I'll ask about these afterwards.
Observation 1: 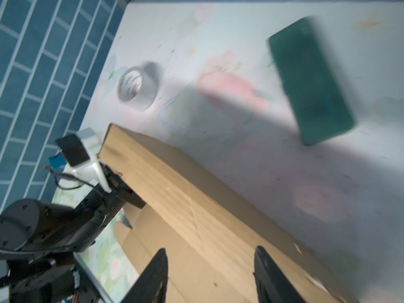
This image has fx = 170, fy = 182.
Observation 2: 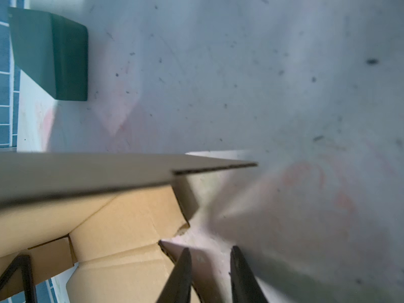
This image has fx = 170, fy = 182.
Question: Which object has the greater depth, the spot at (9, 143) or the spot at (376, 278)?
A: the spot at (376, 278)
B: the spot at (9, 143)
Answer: B

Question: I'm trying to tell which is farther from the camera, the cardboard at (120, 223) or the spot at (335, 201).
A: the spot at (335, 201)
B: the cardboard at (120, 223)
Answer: B

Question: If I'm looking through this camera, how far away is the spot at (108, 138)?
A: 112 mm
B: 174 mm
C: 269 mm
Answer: B

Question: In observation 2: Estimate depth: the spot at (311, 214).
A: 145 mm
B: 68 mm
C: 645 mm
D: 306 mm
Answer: B

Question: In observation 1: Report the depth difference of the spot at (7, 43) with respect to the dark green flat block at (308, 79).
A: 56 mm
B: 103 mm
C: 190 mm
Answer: C

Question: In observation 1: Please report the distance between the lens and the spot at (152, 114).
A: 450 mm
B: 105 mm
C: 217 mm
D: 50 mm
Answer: A

